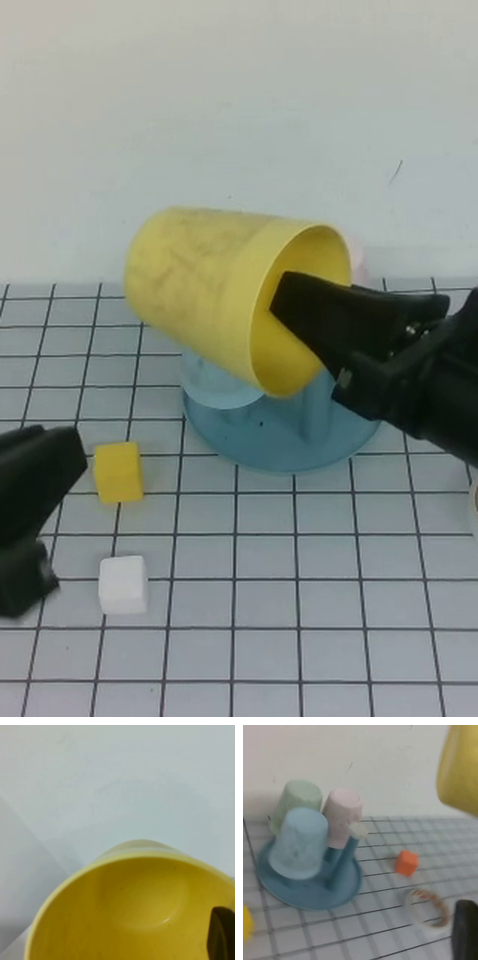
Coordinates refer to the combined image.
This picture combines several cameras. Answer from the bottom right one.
(1) Test: the orange cube at (406, 862) width greater than 7 centimeters?
Solution: nope
(2) Ignore everything else; how wide is the white cap at (358, 830)? (in centimeters)
Solution: about 2.8 centimeters
(3) I'm trying to tell which is farther from the camera, the orange cube at (406, 862) or the white cap at (358, 830).
Solution: the orange cube
(4) Guess how far the cup stand at (318, 894) is from the lens. (in centimeters)
Solution: about 52.2 centimeters
